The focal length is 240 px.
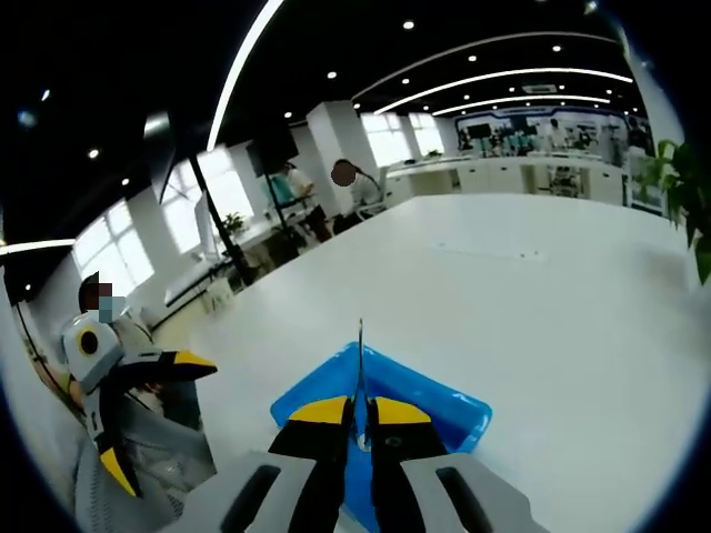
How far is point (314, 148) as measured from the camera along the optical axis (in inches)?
157.55

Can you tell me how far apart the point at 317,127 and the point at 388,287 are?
13.956 ft

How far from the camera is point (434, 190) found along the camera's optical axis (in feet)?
10.087

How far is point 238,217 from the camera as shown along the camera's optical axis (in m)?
2.608

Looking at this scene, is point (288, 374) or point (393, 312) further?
point (393, 312)

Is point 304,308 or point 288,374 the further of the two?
point 304,308

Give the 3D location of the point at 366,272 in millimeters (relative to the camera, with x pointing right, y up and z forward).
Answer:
(17, 28, 525)

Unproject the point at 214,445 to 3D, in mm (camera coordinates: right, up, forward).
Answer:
(-189, -211, 210)

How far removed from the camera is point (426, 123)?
5.166 m

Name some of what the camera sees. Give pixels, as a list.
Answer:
- tweezers [360, 366]

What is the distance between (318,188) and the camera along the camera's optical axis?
420.4cm

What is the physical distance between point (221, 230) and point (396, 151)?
5.201m

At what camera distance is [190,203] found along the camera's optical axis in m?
2.991

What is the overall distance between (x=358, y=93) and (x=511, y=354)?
15.334ft

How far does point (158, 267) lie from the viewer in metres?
2.814

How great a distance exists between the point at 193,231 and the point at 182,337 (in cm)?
184.2

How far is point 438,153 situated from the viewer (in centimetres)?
456.2

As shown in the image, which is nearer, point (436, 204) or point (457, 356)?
point (457, 356)
